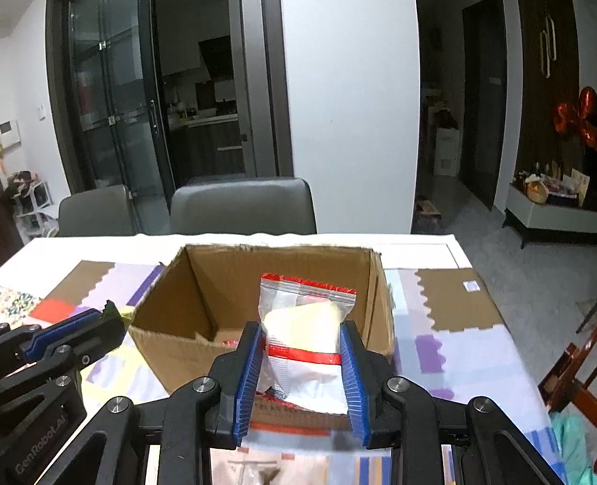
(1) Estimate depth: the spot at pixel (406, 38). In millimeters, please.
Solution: 991 millimeters.
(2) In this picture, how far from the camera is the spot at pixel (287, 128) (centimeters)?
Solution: 128 centimeters.
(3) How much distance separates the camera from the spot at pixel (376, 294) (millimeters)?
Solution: 297 millimeters.
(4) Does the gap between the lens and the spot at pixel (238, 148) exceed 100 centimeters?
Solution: Yes.
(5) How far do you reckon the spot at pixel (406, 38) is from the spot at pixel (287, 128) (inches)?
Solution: 27 inches.
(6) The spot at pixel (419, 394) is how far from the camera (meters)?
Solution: 0.07 meters.
